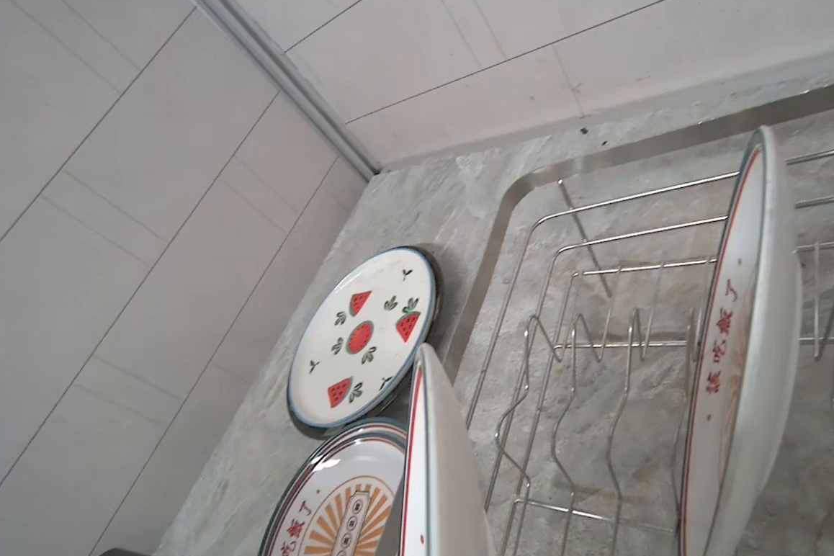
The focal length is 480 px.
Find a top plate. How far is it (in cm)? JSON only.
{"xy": [366, 330], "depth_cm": 53.8}
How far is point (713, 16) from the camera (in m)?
0.42
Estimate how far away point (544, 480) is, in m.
0.34
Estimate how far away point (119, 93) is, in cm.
59.8
